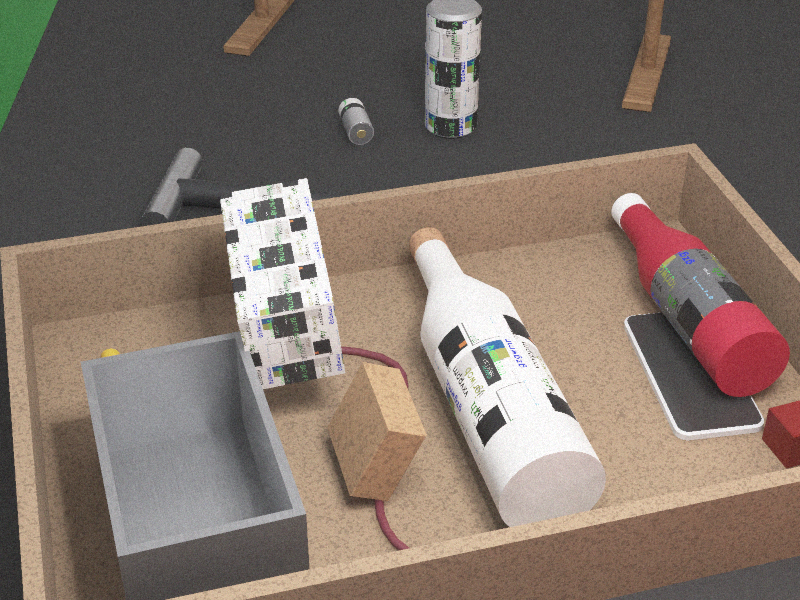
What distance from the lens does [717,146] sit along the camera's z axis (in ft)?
4.334

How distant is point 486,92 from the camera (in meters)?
1.408

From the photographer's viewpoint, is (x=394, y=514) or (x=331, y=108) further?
(x=331, y=108)

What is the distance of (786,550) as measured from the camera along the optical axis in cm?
89.3

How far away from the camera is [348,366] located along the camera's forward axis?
105.1cm

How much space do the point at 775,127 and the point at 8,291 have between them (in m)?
0.777

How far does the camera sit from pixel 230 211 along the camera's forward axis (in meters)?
0.985

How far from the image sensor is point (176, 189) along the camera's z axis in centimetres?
121.5

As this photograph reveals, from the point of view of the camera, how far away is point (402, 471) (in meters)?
0.913

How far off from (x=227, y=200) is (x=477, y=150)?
0.388m

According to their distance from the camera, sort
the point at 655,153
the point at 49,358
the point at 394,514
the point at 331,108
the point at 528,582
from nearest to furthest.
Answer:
the point at 528,582
the point at 394,514
the point at 49,358
the point at 655,153
the point at 331,108

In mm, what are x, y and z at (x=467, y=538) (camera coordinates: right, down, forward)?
(41, 146, 813)

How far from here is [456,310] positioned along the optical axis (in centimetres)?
99.1

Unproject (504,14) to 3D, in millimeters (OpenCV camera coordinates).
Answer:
(122, -333, 1555)

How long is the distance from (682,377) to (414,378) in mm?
207

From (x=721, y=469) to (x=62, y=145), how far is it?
726 mm

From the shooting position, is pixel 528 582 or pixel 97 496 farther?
pixel 97 496
